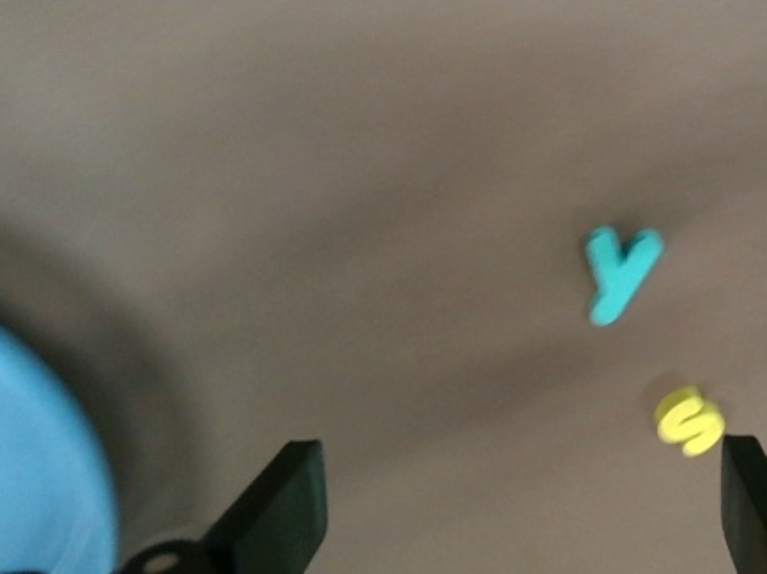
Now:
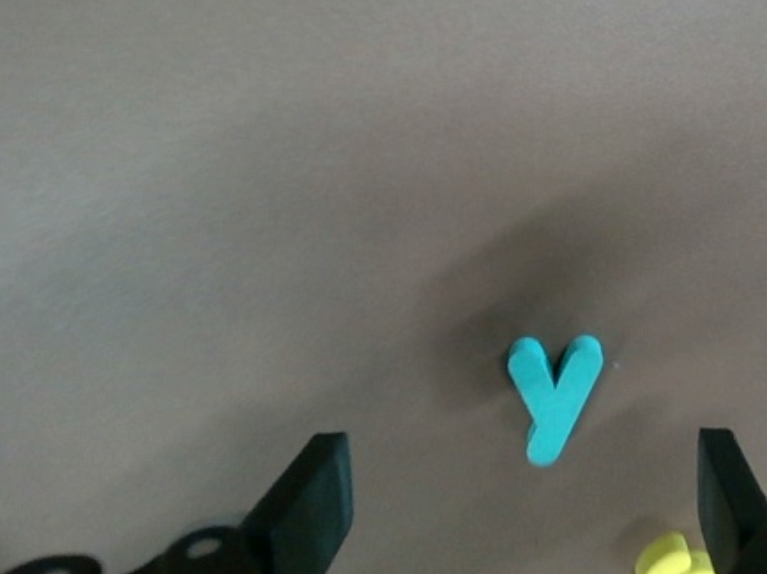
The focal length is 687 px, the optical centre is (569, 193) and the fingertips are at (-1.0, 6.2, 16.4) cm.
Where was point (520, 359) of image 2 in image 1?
[597, 243]
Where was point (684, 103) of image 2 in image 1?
[744, 60]
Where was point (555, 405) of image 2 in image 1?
[619, 280]
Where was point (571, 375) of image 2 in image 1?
[635, 258]
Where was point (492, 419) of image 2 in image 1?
[565, 287]
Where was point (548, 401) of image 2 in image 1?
[614, 277]
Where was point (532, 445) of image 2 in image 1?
[596, 310]
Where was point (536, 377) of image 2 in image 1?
[607, 257]
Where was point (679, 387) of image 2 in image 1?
[710, 275]
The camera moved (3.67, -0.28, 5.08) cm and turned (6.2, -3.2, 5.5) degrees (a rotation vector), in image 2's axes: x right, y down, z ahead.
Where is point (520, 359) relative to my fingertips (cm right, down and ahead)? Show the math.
Match in image 1: (597, 243)
Lens distortion: small
With the camera's turn undone = (597, 243) rotated by (-6.2, 3.2, -5.5) degrees = (645, 314)
Disparity in x = 645 - 520 = 125 px
Pixels from centre = 645 - 569 = 76 px
Depth = (focal length × move right - pixels from centre × move ahead) / disparity = (687 × 3.67 - 76 × 5.08) / 125 = (2521.29 - 386.08) / 125 = 2135.21 / 125 = 17.1 cm
Right of the camera = (x - centre x) × depth / focal length = (520 - 569) × 17.1 / 687 = -1.2 cm
Down from the camera = (y - centre y) × depth / focal length = (359 - 193) × 17.1 / 687 = 4.1 cm
Offset = (right, down, depth) - fingertips = (-1.2, 4.1, 17.1) - (-1.0, 6.2, 16.4) = (-0.2, -2.1, 0.7) cm
Is that point where the fingertips would close? no
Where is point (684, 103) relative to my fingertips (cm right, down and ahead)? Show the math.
Match in image 1: (744, 60)
Lens distortion: small
With the camera's turn undone = (744, 60) rotated by (-6.2, 3.2, -5.5) degrees = (772, 116)
Disparity in x = 772 - 684 = 88 px
Pixels from centre = 772 - 569 = 203 px
Depth = (focal length × move right - pixels from centre × move ahead) / disparity = (687 × 3.67 - 203 × 5.08) / 88 = (2521.29 - 1031.24) / 88 = 1490.05 / 88 = 16.9 cm
Right of the camera = (x - centre x) × depth / focal length = (684 - 569) × 16.9 / 687 = 2.8 cm
Down from the camera = (y - centre y) × depth / focal length = (103 - 193) × 16.9 / 687 = -2.2 cm
Offset = (right, down, depth) - fingertips = (2.8, -2.2, 16.9) - (-1.0, 6.2, 16.4) = (3.8, -8.4, 0.5) cm
Is that point where the fingertips would close? no
